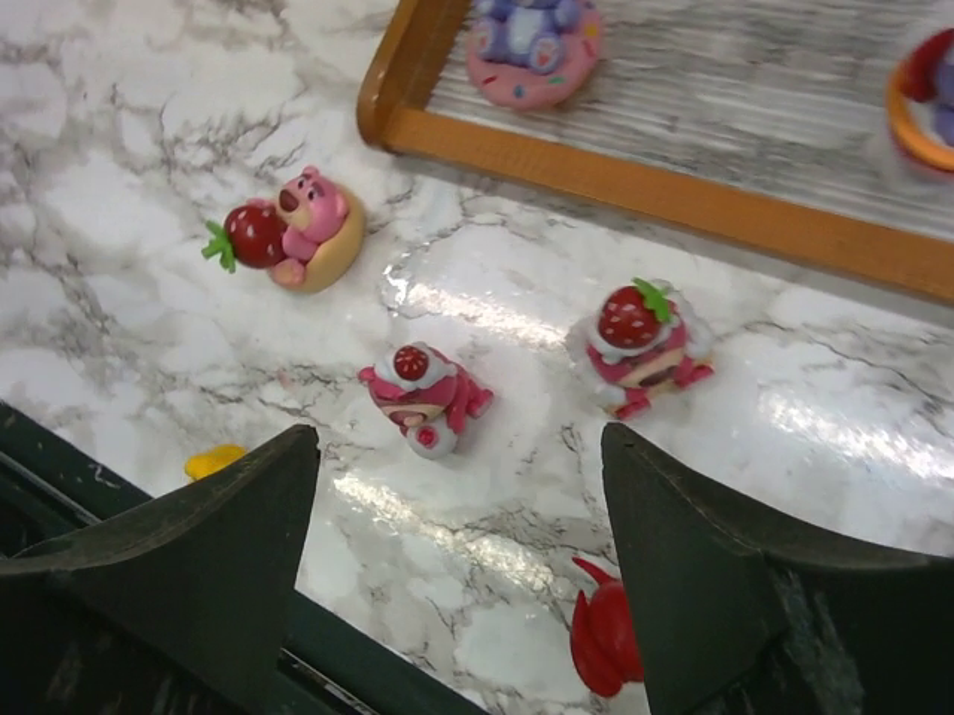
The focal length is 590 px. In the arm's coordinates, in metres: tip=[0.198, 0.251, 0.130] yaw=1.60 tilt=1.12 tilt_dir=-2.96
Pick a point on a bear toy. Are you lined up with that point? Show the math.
Bear toy: at (517, 33)
Spot straight below the gripper: (549, 460)
Offset right in the picture ≈ 0.005 m, ignoring height (the point only appears left of the landing spot because of the viewpoint)
Offset up in the picture ≈ 0.176 m
Picture right, in the arm's axes = (cos(yaw), sin(yaw)) = (cos(1.60), sin(1.60)) = (-0.029, 1.000)
Picture up, in the arm's axes = (-sin(yaw), cos(yaw)) = (-1.000, -0.029)
Move = offset right × picture right + offset up × picture up = 0.005 × (-0.029, 1.000) + 0.176 × (-1.000, -0.029) = (-0.176, 0.000) m
Target = tip + move = (0.198, 0.251) + (-0.176, 0.000) = (0.022, 0.251) m
Length of the move = √((-0.176)² + 0.000²) = 0.176 m
Lined up (within 0.02 m)? 0.176 ≥ 0.02, so no
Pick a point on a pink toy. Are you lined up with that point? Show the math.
Pink toy: at (425, 393)
Spot straight below the gripper: (549, 460)
Offset right in the picture ≈ -0.038 m
Offset up in the picture ≈ 0.025 m
Picture right, in the arm's axes = (cos(yaw), sin(yaw)) = (cos(1.60), sin(1.60)) = (-0.029, 1.000)
Picture up, in the arm's axes = (-sin(yaw), cos(yaw)) = (-1.000, -0.029)
Move = offset right × picture right + offset up × picture up = -0.038 × (-0.029, 1.000) + 0.025 × (-1.000, -0.029) = (-0.024, -0.039) m
Target = tip + move = (0.198, 0.251) + (-0.024, -0.039) = (0.174, 0.212) m
Length of the move = √((-0.024)² + (-0.039)²) = 0.046 m
Lined up (within 0.02 m)? 0.046 ≥ 0.02, so no
